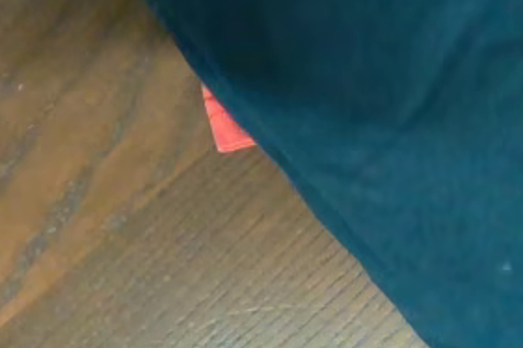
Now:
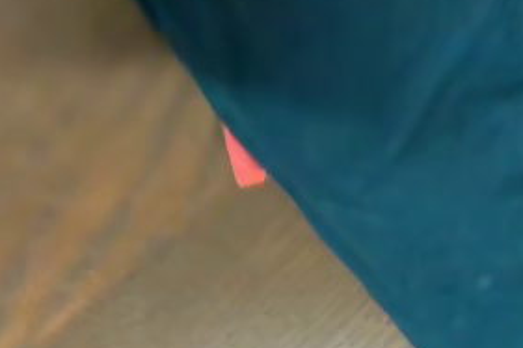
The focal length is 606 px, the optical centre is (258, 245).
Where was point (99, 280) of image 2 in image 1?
[57, 263]
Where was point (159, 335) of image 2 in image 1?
[129, 327]
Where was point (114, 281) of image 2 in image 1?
[74, 265]
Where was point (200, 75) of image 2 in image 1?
[171, 15]
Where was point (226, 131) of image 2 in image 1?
[205, 90]
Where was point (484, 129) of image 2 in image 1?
[515, 85]
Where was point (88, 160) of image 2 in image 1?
[38, 121]
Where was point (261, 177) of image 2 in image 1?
[246, 143]
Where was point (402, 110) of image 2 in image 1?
[418, 61]
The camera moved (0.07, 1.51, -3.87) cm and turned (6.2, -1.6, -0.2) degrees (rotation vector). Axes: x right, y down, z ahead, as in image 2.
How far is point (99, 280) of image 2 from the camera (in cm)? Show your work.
In image 1: (57, 263)
Lens distortion: small
Corrected for the turn = (57, 263) rotated by (-6.2, 1.6, 0.2) degrees = (74, 328)
Shift in y = 328 - 280 = 48 px
Pixels from centre = 328 - 245 = 83 px
Depth = (focal length * move down - pixels from centre * move ahead) / shift = (606 * 1.51 - 83 * (-3.87)) / 48 = (915.06 - (-321.21)) / 48 = 1236.27 / 48 = 25.8 cm
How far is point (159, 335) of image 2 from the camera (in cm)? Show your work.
In image 1: (129, 327)
Lens distortion: small
Corrected for the turn = (129, 327) rotated by (-6.2, 1.6, 0.2) degrees = (144, 394)
Shift in y = 394 - 335 = 59 px
Pixels from centre = 394 - 245 = 149 px
Depth = (focal length * move down - pixels from centre * move ahead) / shift = (606 * 1.51 - 149 * (-3.87)) / 59 = (915.06 - (-576.63)) / 59 = 1491.69 / 59 = 25.3 cm
